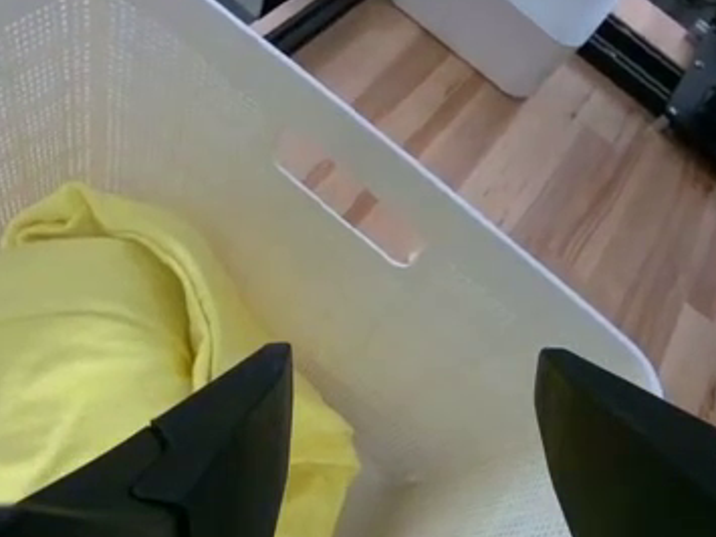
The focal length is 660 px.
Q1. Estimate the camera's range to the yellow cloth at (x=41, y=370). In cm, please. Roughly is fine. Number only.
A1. 24

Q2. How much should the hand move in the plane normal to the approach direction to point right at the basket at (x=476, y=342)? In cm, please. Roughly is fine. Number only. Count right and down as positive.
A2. (4, 7)

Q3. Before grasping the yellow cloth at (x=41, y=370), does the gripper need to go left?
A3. Yes.

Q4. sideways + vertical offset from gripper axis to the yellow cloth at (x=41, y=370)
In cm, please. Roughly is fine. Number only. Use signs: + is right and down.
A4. (-13, 6)

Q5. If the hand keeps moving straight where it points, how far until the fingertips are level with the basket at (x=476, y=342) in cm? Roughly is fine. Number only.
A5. 17

